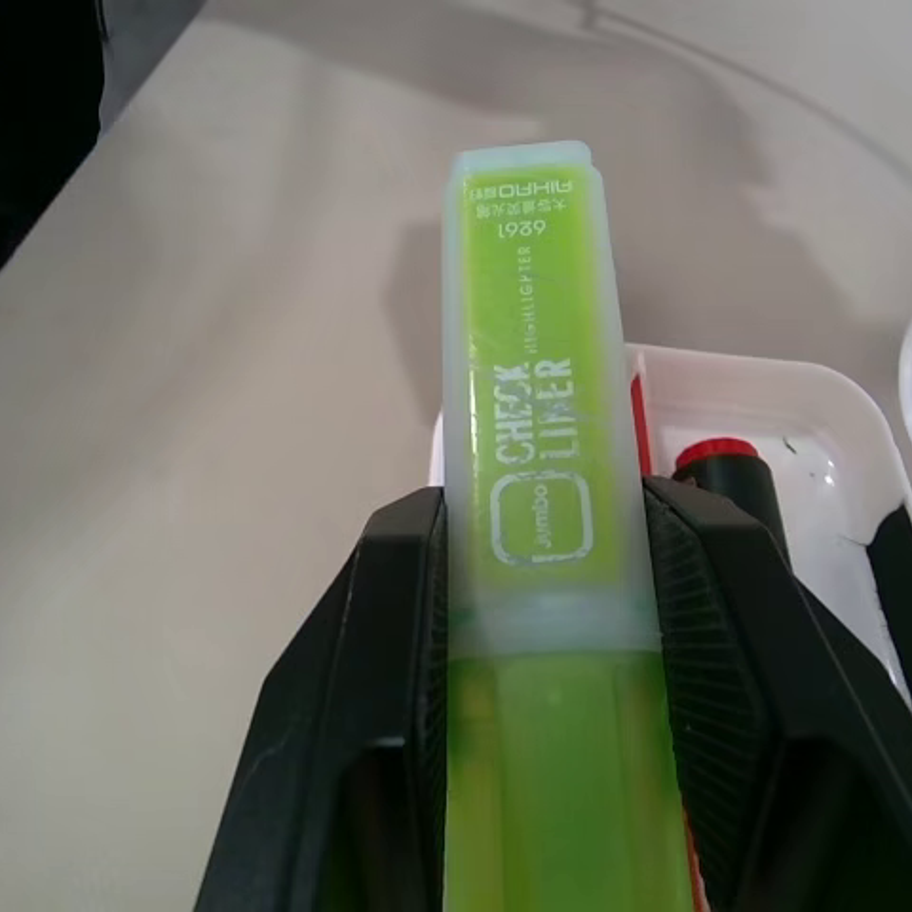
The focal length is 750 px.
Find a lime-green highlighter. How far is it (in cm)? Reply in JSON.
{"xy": [532, 437], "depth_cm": 9.5}
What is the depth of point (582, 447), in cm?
9.4
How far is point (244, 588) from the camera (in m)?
0.139
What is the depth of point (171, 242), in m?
0.182
